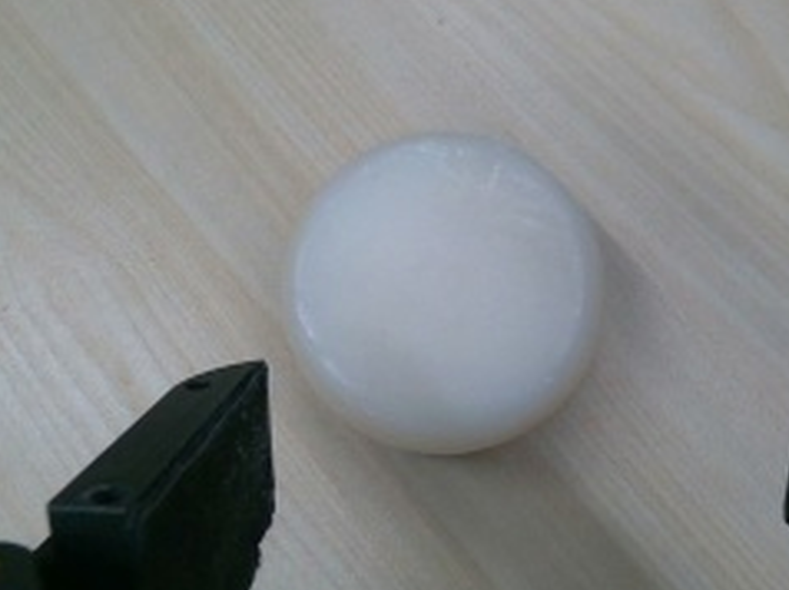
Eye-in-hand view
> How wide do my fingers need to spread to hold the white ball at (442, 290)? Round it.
approximately 6 centimeters
